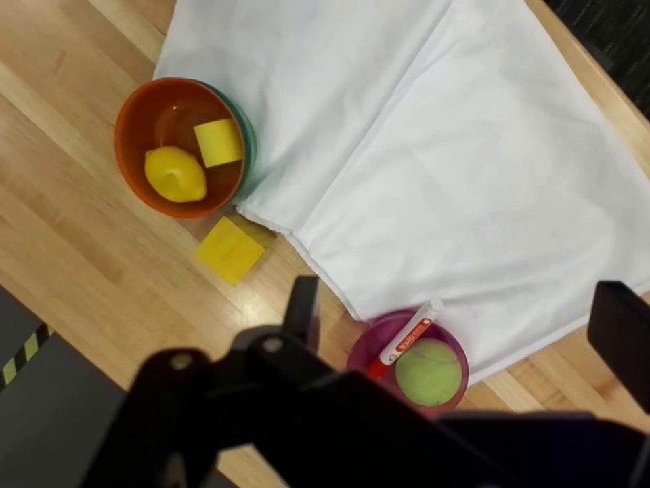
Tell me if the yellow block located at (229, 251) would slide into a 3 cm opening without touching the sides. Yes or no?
No
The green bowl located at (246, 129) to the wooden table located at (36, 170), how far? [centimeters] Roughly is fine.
25
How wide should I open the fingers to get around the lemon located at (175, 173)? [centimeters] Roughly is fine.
5
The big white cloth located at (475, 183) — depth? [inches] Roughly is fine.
19
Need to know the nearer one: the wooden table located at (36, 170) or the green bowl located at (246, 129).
green bowl
